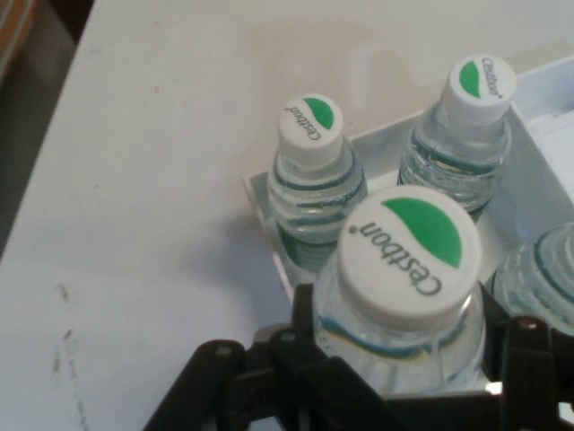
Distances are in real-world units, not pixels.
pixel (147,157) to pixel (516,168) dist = 30 centimetres
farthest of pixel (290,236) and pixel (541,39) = pixel (541,39)
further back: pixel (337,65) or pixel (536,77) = pixel (337,65)
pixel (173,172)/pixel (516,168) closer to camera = pixel (516,168)
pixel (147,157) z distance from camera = 48 centimetres
